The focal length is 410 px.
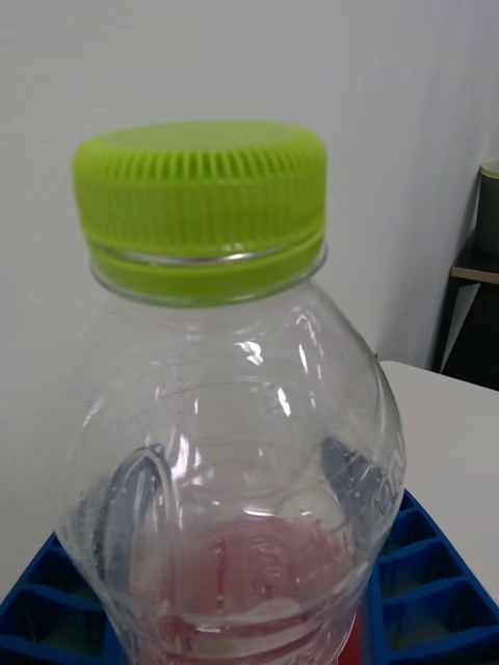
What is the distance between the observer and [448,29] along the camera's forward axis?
0.560m

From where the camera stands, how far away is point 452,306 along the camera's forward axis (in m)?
1.216

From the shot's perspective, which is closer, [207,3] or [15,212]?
[15,212]

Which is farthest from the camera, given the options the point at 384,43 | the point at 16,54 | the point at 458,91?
the point at 458,91

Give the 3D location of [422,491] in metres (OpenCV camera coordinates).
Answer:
(0.209, 0.189, 0.487)

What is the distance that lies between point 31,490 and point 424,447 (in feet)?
1.584

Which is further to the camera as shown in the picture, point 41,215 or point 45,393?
point 45,393

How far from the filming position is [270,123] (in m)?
0.287

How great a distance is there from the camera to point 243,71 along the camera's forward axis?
0.830ft

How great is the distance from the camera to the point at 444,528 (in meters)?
0.450

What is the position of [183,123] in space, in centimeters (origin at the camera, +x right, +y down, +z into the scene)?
(-3.6, -11.7, 22.5)

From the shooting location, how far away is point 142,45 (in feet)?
0.632

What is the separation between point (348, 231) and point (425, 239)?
1.314ft

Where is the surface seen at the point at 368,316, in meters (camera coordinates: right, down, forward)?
(0.178, -0.027, 0.602)

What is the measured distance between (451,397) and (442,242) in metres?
0.469

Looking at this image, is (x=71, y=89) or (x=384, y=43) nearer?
(x=71, y=89)

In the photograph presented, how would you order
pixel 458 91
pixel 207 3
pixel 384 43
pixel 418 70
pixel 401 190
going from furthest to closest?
pixel 458 91, pixel 401 190, pixel 418 70, pixel 384 43, pixel 207 3

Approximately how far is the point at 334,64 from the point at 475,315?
2.062 meters

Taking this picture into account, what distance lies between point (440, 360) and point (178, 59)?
1.373 m

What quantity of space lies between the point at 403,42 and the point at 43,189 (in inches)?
18.00

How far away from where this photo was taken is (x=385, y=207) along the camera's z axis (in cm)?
54.0

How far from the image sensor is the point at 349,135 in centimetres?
39.6

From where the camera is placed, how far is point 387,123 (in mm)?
468
